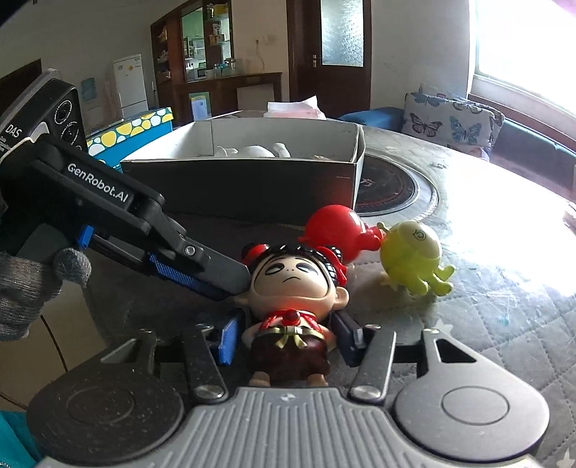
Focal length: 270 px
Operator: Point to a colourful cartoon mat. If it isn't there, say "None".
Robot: None
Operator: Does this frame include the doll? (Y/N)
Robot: Y
